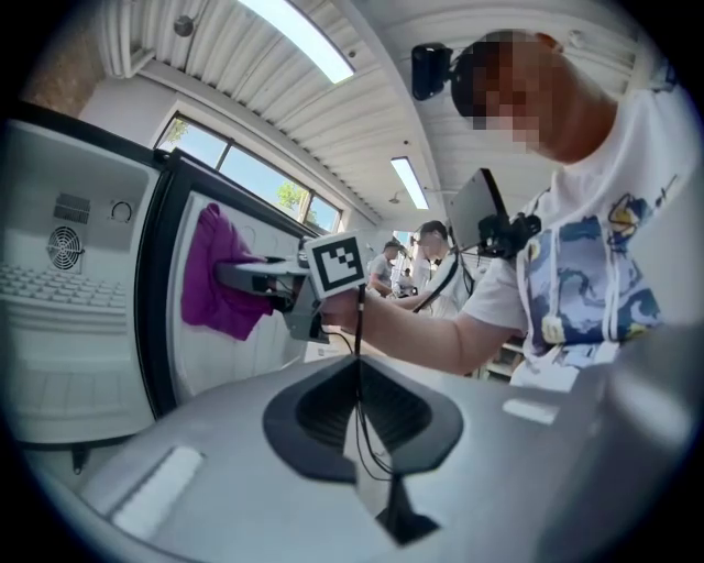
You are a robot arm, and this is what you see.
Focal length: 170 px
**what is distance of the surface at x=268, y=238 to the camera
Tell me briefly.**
It's 29.0 cm away.

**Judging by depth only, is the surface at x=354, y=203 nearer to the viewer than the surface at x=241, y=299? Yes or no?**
no

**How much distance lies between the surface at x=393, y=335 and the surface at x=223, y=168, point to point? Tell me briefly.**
I get 268.7 cm.

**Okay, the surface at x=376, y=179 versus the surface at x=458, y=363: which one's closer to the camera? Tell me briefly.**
The surface at x=458, y=363 is nearer.

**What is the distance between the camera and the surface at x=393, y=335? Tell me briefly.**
I'd say 24.7 cm.

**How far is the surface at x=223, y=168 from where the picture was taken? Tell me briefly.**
The depth is 162.6 cm.

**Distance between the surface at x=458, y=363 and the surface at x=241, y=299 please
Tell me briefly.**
Around 36.4 cm, point to point.

